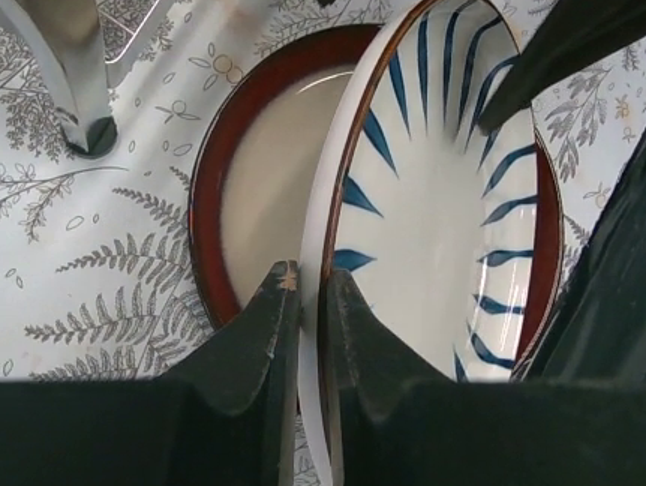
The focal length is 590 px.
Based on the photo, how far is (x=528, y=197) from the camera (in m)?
0.301

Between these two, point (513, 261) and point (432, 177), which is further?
point (513, 261)

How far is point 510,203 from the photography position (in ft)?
0.970

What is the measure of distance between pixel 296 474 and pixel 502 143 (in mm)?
188

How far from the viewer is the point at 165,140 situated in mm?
278

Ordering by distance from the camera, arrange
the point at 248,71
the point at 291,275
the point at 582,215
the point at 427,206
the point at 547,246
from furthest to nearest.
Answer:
the point at 582,215, the point at 547,246, the point at 248,71, the point at 427,206, the point at 291,275

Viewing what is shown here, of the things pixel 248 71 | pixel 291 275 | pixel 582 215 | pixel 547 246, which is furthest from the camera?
pixel 582 215

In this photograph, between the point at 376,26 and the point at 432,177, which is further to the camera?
the point at 376,26

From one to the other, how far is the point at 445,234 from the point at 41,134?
0.604 ft

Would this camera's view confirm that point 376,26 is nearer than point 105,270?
No

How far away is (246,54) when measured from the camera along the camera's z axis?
293 millimetres

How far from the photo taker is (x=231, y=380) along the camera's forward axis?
79 millimetres

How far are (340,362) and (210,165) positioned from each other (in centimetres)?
18.9

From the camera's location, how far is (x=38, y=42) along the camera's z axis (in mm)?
141

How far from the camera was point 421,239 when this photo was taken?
22.3 centimetres

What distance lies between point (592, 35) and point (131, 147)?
0.654 ft

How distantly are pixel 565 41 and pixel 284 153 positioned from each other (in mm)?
150

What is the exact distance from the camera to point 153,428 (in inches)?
1.50

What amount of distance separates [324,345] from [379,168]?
0.063 m

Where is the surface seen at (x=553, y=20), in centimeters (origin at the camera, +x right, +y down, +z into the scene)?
(7.1, -6.8, 17.6)

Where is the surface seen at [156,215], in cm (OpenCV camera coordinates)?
(-7.8, -1.3, 27.6)

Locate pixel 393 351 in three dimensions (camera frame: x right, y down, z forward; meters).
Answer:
(0.011, 0.017, 0.092)

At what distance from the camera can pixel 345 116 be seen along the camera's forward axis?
14.6 centimetres
